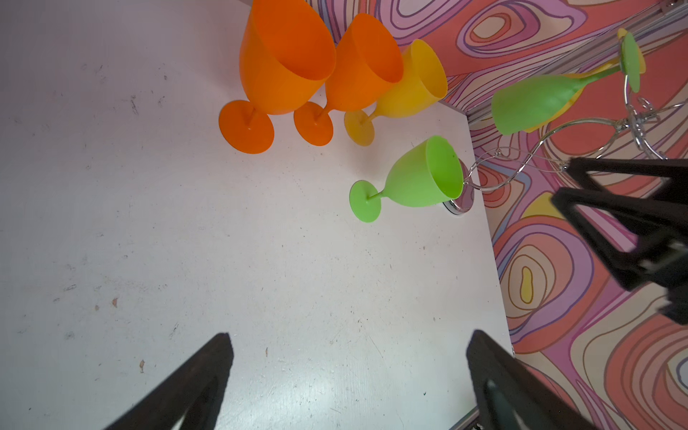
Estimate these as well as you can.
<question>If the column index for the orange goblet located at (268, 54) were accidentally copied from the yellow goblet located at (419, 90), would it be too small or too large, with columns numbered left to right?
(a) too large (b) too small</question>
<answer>a</answer>
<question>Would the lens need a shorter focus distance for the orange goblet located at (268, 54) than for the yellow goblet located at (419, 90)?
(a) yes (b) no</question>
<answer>a</answer>
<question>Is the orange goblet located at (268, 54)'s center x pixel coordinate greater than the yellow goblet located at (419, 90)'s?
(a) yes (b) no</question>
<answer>b</answer>
